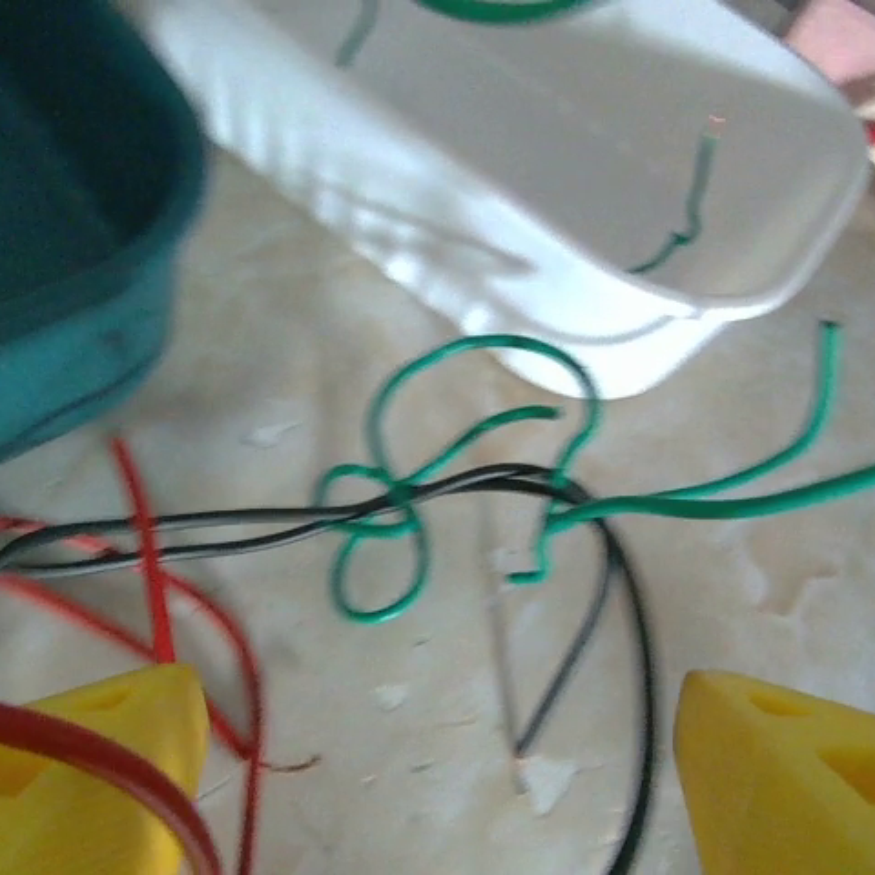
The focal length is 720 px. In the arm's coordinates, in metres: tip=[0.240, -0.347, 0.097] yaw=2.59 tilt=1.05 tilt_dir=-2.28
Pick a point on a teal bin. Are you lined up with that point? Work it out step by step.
Teal bin: at (35, 146)
Going straight down, the gripper lands at: (337, 785)
Error right in the picture ≈ -0.113 m
Error up in the picture ≈ 0.176 m
Picture right, in the arm's axes = (cos(yaw), sin(yaw)) = (cos(2.59), sin(2.59)) = (-0.852, 0.524)
Picture up, in the arm's axes = (-sin(yaw), cos(yaw)) = (-0.524, -0.852)
Move = error right × picture right + error up × picture up = -0.113 × (-0.852, 0.524) + 0.176 × (-0.524, -0.852) = (0.004, -0.209) m
Target = tip + move = (0.240, -0.347) + (0.004, -0.209) = (0.244, -0.556) m
Length of the move = √(0.004² + (-0.209)²) = 0.209 m
Lined up (within 0.02 m)? 0.209 ≥ 0.02, so no
